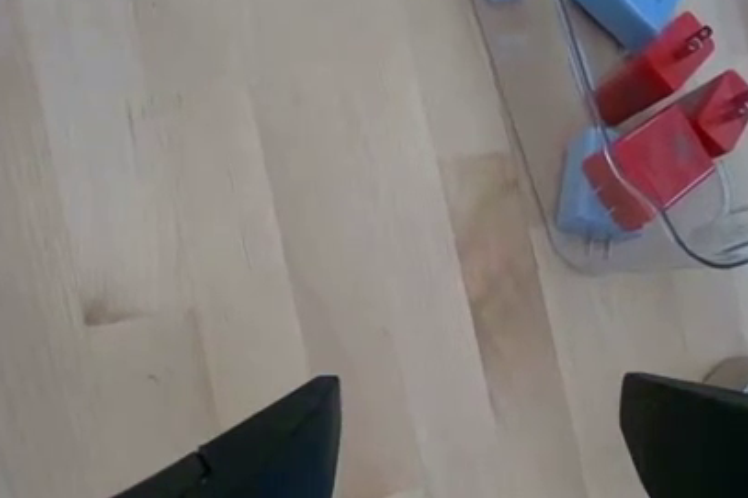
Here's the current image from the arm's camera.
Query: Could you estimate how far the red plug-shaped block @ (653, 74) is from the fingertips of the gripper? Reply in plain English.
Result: Straight-line range from the fingertips to the red plug-shaped block @ (653, 74): 282 millimeters.
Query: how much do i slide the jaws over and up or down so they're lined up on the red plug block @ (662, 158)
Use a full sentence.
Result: To line the gripper up with the red plug block @ (662, 158), it should move 111 millimeters right and 14 millimeters up.
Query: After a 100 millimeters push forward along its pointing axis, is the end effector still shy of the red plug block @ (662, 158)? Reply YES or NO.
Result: YES
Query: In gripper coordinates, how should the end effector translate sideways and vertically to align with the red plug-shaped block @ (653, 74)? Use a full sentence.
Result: To center the red plug-shaped block @ (653, 74) on the tool axis, the gripper moves 110 millimeters right and 56 millimeters up.
